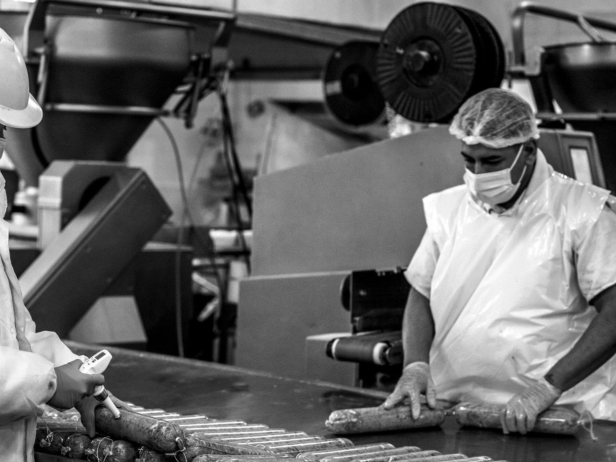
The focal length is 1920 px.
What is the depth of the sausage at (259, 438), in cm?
482.5
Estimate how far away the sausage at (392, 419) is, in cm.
508.5
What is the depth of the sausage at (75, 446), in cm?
468.5
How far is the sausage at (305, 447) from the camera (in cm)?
477.0
